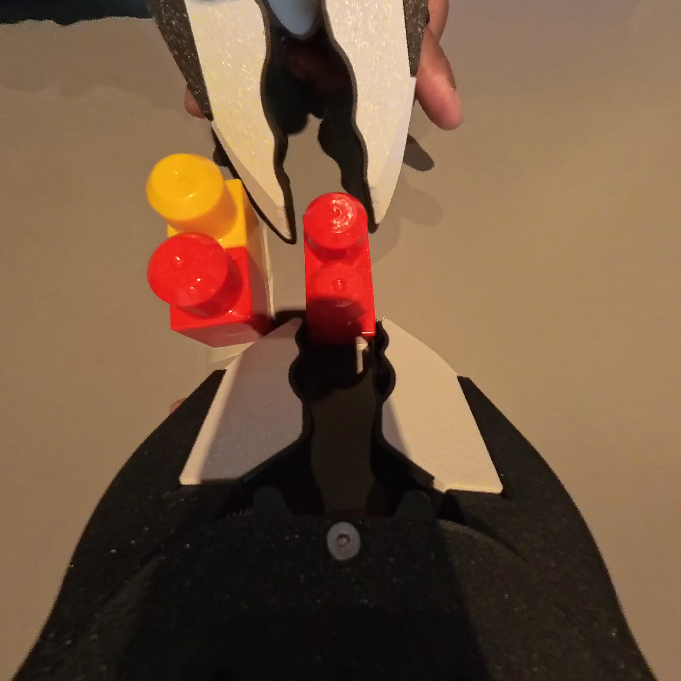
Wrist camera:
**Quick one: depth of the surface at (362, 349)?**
approx. 14.6 centimetres

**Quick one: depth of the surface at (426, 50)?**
approx. 12.3 centimetres

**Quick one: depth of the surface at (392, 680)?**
approx. 3.7 centimetres

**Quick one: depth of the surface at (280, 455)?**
approx. 6.8 centimetres

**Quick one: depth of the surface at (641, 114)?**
approx. 17.6 centimetres

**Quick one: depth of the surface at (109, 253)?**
approx. 15.5 centimetres

